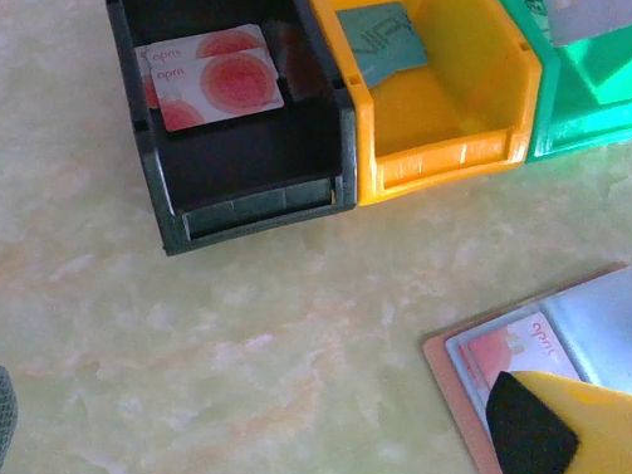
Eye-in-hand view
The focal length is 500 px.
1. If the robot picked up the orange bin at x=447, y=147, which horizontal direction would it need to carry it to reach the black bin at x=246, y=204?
left
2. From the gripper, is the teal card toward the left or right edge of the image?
right
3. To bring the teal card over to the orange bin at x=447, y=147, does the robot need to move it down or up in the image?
down
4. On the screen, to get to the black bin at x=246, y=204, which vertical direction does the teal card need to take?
down
